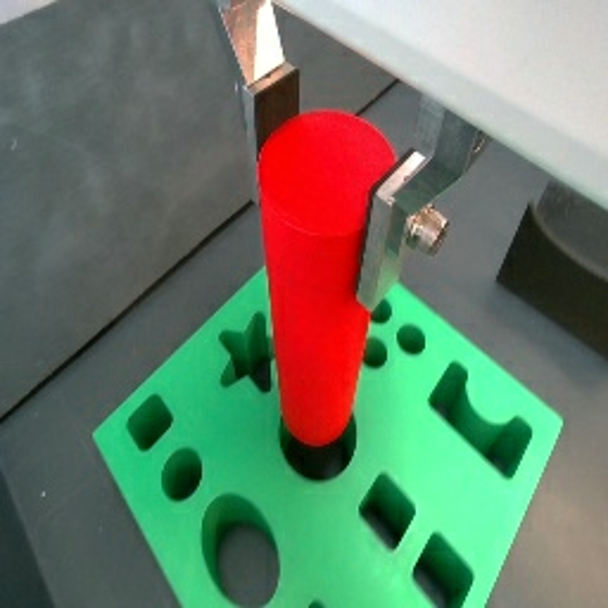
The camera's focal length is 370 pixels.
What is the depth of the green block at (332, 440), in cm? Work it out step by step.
Real size ≈ 30.9 cm
Edges: (96, 440), (554, 440)
Size in pixels = 554 - 96 = 458 px
Depth = focal length · real size / size in pixels = 370 · 30.9 / 458 = 25.0 cm
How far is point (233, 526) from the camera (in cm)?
27.2
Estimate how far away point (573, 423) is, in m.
0.30
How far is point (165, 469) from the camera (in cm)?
24.6
